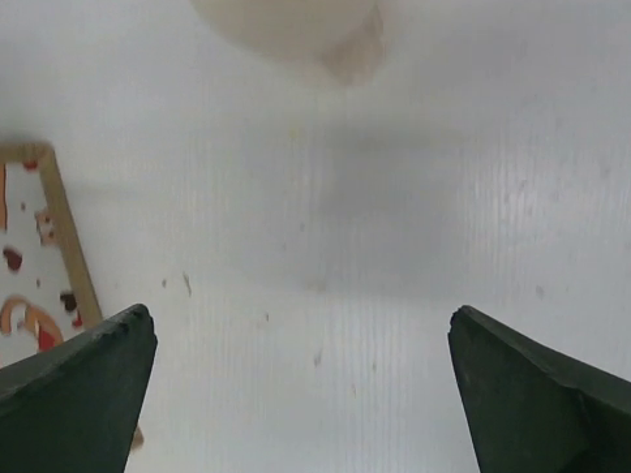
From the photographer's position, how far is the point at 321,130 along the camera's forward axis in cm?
29.6

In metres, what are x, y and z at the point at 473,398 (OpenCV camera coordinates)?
(0.041, 0.041, 0.129)

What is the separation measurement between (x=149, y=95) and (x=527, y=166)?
0.736ft

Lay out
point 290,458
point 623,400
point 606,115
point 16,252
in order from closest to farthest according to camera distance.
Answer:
point 623,400
point 606,115
point 16,252
point 290,458

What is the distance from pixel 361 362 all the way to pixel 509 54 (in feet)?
0.640

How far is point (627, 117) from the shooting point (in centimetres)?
26.7

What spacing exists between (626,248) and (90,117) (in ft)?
1.066

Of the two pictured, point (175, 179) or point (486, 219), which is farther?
point (175, 179)

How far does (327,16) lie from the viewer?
16.2 centimetres

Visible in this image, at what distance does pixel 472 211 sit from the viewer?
28.8cm

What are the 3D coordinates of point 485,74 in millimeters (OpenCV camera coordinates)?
(91, -86, 275)

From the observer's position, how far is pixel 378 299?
0.307 metres

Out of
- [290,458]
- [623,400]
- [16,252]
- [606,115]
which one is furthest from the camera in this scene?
[290,458]

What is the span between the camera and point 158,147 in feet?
1.034

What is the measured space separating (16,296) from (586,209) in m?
0.321

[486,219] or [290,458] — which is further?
[290,458]

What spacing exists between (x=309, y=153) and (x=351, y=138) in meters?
0.026

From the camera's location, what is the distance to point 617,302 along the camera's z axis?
0.283 m

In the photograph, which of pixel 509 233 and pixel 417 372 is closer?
pixel 509 233

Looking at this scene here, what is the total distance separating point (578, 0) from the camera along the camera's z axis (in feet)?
0.859

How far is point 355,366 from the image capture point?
317mm

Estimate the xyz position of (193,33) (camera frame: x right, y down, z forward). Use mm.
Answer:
(-71, -119, 299)

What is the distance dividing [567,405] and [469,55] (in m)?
0.233
